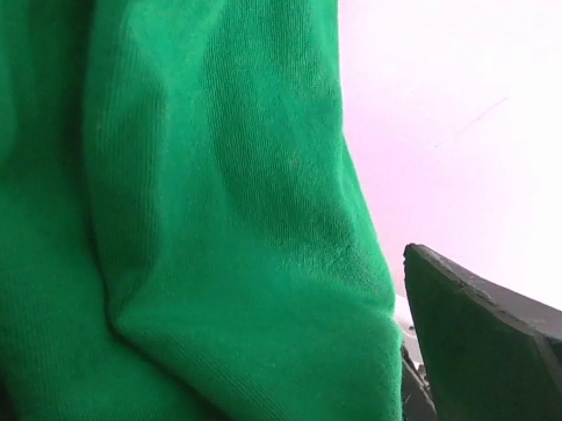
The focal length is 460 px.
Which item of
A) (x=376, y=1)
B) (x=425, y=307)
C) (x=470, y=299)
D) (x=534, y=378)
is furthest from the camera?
(x=376, y=1)

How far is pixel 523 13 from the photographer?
612 mm

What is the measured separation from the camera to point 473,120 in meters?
0.682

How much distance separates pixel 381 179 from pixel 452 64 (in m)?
0.206

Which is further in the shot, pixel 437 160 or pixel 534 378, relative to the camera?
pixel 437 160

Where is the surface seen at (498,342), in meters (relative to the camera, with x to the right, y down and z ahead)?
(0.041, 0.025, 0.087)

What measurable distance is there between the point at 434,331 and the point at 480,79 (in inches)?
24.91

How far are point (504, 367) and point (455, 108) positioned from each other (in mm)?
662

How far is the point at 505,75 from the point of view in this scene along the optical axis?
0.647m

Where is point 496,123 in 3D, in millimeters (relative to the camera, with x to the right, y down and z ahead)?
(323, -131, 677)

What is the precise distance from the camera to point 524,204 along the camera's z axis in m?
0.718

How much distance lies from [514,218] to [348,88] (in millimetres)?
339

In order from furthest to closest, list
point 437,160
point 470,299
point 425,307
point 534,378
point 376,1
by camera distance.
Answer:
point 437,160
point 376,1
point 425,307
point 470,299
point 534,378

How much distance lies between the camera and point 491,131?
683mm

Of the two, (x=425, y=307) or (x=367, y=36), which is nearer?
(x=425, y=307)

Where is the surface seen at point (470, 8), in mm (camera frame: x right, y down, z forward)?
(264, -281, 623)

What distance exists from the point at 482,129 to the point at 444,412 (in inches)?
25.58

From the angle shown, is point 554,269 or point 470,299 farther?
point 554,269

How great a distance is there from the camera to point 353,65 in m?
0.687

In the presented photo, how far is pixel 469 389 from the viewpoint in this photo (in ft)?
0.328

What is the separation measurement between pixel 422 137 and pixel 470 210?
0.147m

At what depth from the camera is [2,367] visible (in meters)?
0.074

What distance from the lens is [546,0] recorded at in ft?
1.966
